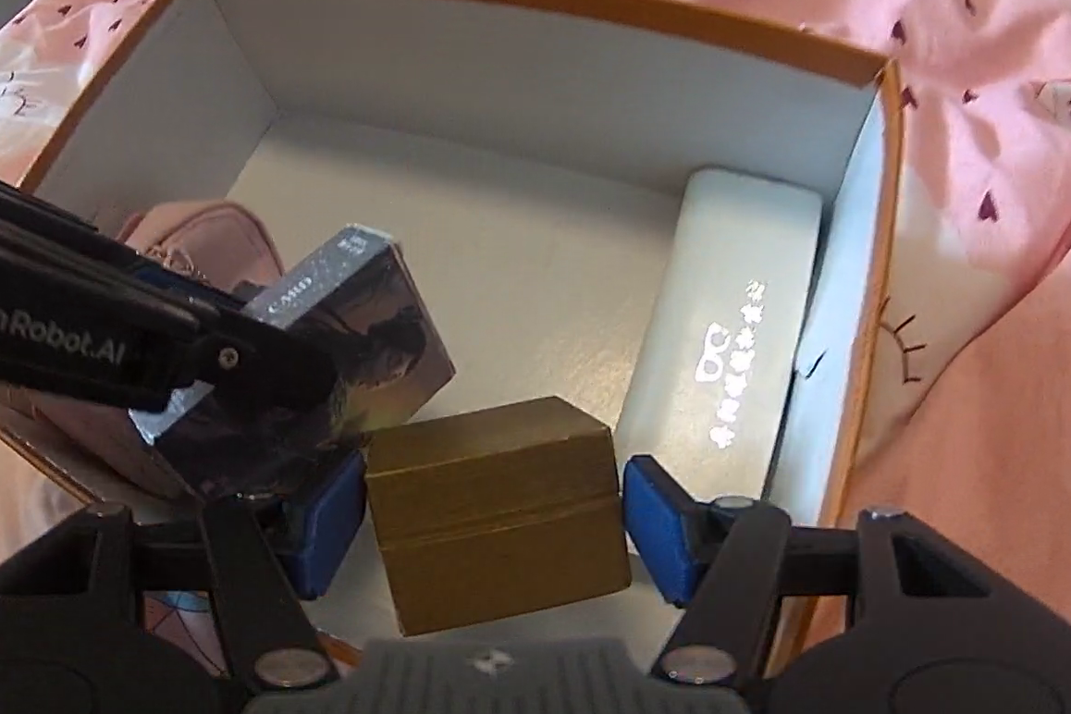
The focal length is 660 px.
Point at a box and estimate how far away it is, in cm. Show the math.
Position in the image: (496, 511)
Edges: (376, 536), (619, 490)
Size in the image = √((619 − 376)² + (536 − 490)²) = 247 px
Real size ≈ 4.5 cm
Depth = focal length × real size ÷ size in the image = 660 × 4.5 ÷ 247 = 12.0 cm
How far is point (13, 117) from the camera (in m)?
0.35
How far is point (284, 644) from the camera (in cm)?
5.6
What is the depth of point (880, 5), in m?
0.30
